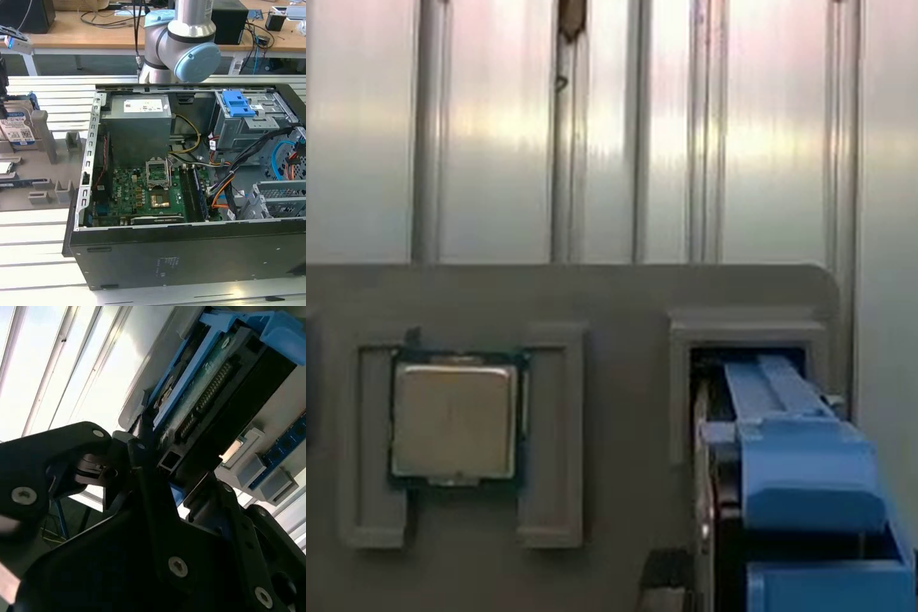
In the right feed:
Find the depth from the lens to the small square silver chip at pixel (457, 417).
24.9 centimetres
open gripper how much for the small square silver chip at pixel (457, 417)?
3.3 centimetres
